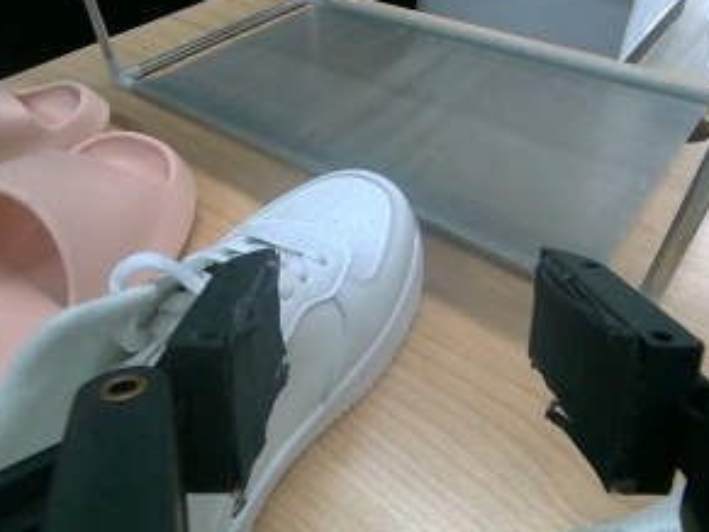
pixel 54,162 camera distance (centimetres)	28.6
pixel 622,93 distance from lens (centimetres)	42.7
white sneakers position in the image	322,269
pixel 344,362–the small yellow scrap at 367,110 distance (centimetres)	Not in this picture
